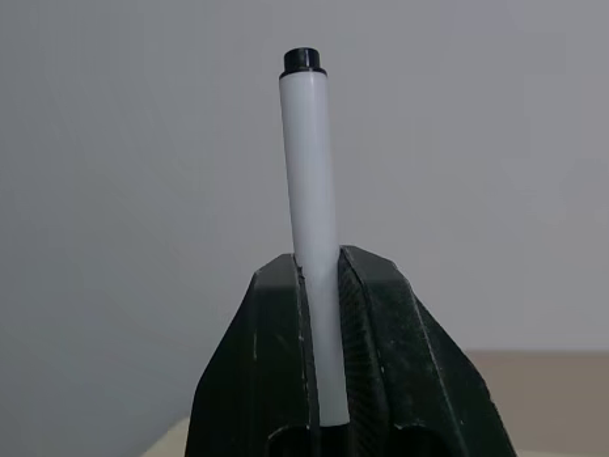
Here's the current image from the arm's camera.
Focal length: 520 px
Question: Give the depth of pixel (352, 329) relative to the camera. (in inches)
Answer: 3.0 in

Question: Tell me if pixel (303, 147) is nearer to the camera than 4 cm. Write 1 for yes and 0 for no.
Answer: 0

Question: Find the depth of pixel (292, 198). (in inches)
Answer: 3.7 in

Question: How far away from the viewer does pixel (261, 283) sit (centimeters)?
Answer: 7.8 cm

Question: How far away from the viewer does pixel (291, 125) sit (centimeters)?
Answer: 9.4 cm

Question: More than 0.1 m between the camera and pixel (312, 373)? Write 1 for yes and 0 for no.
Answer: 0

